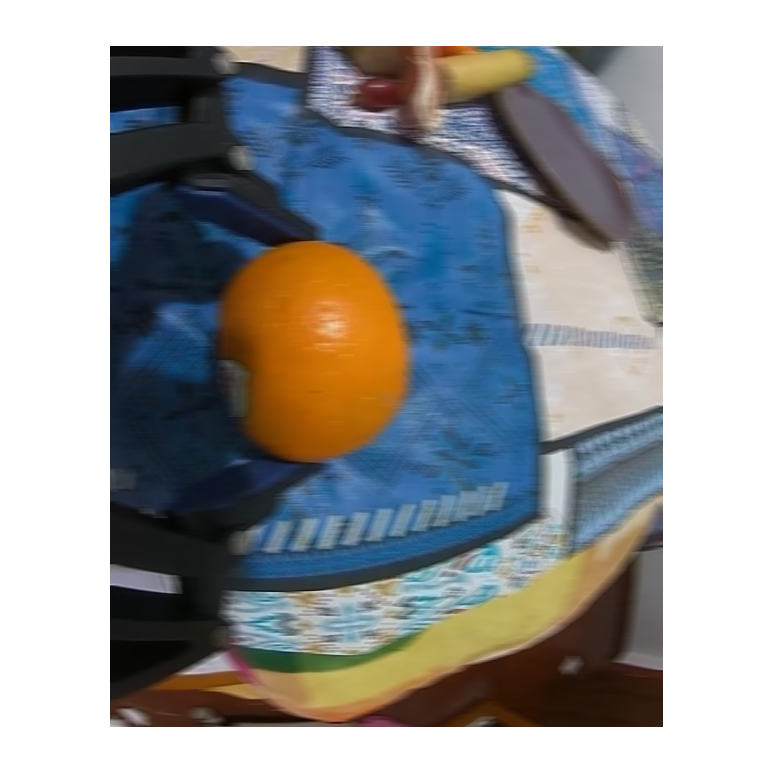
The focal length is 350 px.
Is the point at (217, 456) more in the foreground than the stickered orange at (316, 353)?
No

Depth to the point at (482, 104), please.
Roughly 20.9 cm

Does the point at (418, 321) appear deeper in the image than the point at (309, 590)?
Yes

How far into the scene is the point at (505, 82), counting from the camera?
Roughly 17.8 cm

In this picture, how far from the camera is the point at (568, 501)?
Roughly 18.9 cm

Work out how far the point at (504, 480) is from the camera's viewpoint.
Roughly 16.3 cm

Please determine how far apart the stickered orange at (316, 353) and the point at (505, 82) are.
Roughly 26.2 cm

